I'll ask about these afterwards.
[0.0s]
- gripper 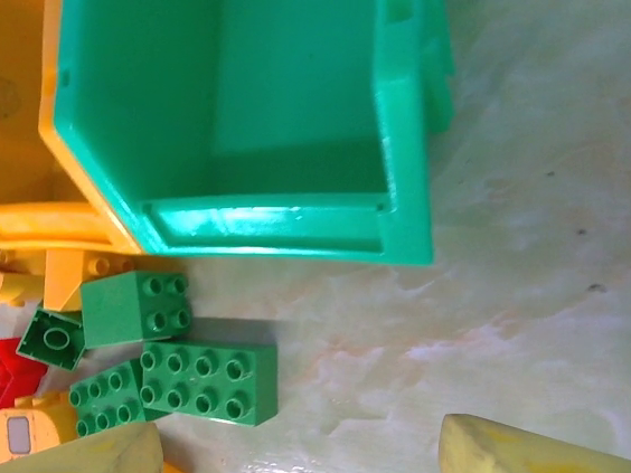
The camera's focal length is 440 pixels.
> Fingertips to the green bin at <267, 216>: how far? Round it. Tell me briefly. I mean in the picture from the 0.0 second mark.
Approximately 8 cm.
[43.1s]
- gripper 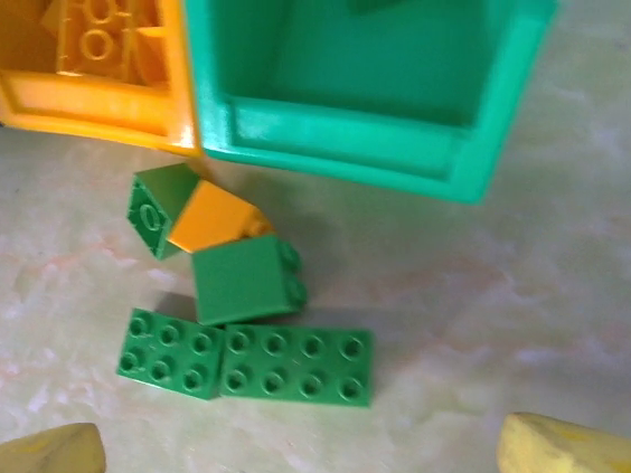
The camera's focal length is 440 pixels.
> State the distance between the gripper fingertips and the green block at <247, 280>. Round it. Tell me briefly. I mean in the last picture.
About 10 cm from the green block at <247, 280>.
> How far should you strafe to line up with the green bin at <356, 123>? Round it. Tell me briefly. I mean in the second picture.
It's 2 cm to the right.
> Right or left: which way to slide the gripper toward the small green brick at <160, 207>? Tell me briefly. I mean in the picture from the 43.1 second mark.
Left, that's it.
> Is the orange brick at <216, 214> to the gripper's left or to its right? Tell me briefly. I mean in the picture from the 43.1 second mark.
Left, I think.
